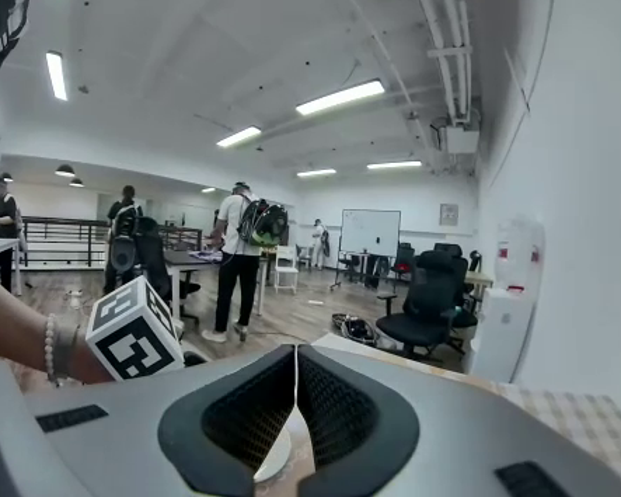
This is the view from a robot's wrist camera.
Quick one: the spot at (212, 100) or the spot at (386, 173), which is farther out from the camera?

spot at (386, 173)

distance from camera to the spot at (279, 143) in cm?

492

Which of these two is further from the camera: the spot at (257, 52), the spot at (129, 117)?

spot at (129, 117)

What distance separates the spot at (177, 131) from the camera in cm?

396

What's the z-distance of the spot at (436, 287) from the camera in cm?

175

